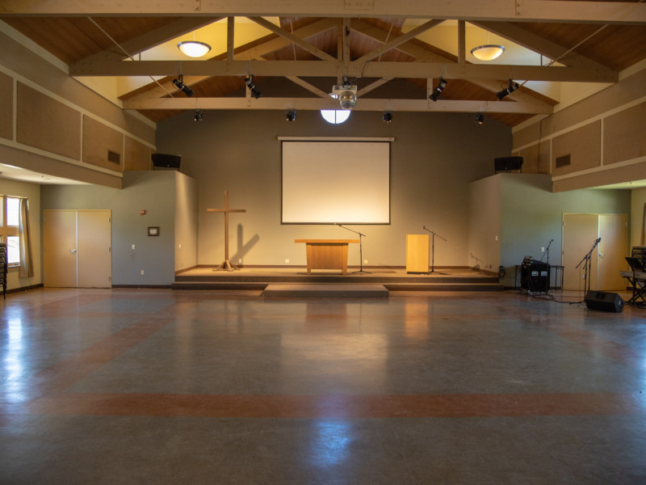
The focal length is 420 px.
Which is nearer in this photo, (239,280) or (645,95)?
(645,95)

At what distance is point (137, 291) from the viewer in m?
10.1

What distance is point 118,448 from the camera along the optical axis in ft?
8.94

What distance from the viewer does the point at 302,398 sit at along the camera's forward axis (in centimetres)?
355

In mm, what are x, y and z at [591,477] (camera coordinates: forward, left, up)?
(2408, -1541, -1347)

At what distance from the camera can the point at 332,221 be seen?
12.4 metres

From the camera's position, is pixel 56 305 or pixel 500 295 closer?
pixel 56 305

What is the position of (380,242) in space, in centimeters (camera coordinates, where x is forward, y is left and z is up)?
(1244, -171, 1)

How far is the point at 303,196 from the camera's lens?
40.7ft

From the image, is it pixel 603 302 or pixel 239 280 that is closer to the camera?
pixel 603 302

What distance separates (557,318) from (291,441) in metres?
5.97

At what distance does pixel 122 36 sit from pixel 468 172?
961 cm

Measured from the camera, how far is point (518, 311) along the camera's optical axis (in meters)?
7.65

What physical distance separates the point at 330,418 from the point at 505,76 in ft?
24.9

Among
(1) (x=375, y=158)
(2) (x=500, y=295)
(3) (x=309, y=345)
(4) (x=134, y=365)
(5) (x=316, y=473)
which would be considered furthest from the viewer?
(1) (x=375, y=158)

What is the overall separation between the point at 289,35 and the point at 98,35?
3551 mm

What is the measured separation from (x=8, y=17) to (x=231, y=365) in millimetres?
6062

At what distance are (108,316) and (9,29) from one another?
16.0 ft

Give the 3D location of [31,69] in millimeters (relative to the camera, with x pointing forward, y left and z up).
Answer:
(7223, 5026, 2983)

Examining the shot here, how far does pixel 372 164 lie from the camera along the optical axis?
40.8ft

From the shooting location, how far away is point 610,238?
34.5 feet

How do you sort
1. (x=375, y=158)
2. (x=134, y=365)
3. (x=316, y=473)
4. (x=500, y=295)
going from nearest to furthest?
(x=316, y=473) → (x=134, y=365) → (x=500, y=295) → (x=375, y=158)

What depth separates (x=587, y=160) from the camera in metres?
9.30
